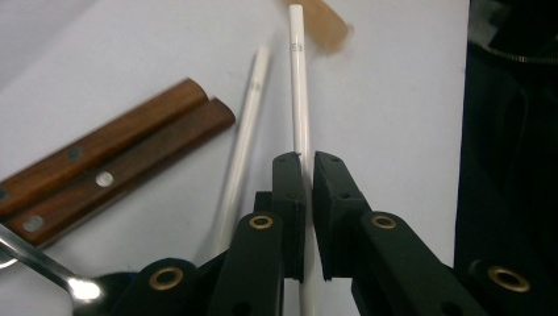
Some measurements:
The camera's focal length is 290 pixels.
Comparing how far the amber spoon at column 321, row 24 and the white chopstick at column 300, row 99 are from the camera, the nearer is the white chopstick.
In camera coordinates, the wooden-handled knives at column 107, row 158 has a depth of 5 in.
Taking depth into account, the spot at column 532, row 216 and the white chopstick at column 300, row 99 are 8 in apart.
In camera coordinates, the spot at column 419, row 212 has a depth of 5 in.
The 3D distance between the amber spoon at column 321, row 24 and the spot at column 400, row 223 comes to 5 in.
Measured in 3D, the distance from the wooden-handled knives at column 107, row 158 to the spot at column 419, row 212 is 6 in.
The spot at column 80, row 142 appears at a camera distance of 5 in.
